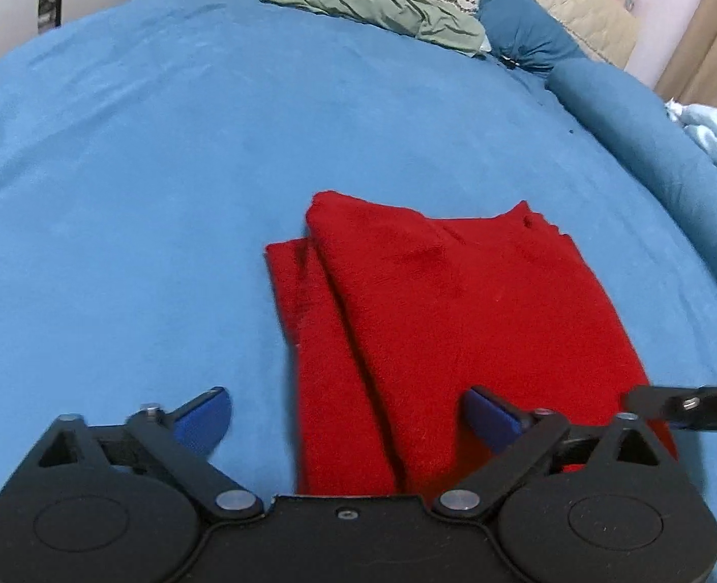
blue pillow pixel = 520,28
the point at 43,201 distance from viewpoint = 15.4 centimetres.
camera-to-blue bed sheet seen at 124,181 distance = 18.4 centimetres.
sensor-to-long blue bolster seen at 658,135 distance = 57.0 centimetres.
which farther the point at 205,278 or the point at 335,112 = The point at 335,112.
